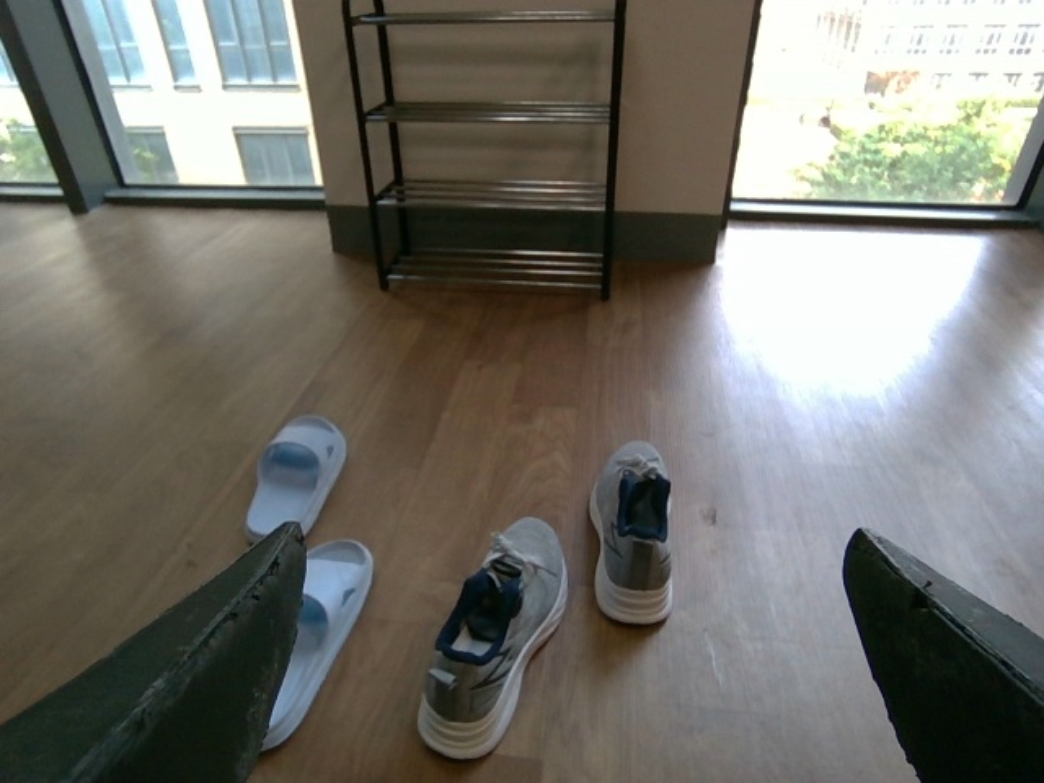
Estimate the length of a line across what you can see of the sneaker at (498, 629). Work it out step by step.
Physical size ≈ 25.4 cm
Edges: (439, 750), (549, 526)
Size in pixels = √((549 − 439)² + (750 − 526)²) = 250 px
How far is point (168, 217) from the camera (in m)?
1.871
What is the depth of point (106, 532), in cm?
81.3
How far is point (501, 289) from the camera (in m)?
1.439
